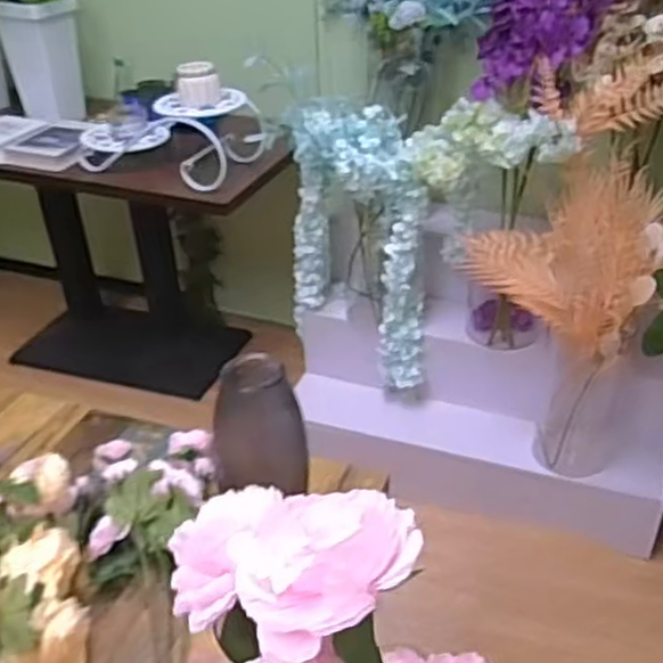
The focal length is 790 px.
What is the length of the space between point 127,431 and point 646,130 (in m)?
1.257

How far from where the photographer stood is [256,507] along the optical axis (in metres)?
0.354

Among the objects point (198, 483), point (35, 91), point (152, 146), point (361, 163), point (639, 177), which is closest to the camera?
point (198, 483)

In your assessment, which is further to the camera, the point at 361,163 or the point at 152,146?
the point at 152,146

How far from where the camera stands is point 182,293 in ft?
8.399

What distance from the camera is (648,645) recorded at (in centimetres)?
162.9

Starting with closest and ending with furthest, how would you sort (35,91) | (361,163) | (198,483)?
(198,483), (361,163), (35,91)

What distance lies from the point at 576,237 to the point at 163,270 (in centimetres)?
130.8

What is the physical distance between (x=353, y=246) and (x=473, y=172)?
345 mm

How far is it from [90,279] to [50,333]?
0.674 feet

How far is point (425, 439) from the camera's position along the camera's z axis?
199.0cm

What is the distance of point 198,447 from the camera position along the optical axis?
1074 millimetres

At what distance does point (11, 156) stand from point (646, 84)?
4.865 feet

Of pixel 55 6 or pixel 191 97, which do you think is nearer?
pixel 191 97

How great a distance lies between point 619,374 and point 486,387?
1.155 feet

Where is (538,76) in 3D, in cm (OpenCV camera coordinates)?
(44.1, -54.3, 166.6)

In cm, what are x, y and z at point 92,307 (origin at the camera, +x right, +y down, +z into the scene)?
(-72.2, -7.3, 248.7)

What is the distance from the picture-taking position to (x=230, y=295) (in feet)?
8.468

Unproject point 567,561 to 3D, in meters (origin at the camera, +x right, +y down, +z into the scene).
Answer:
(0.534, 0.519, 1.734)

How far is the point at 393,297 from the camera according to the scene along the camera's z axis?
186.5cm

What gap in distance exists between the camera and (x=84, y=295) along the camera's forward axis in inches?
97.16

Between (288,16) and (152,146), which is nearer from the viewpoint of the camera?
(152,146)

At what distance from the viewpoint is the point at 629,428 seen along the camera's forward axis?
5.636 ft
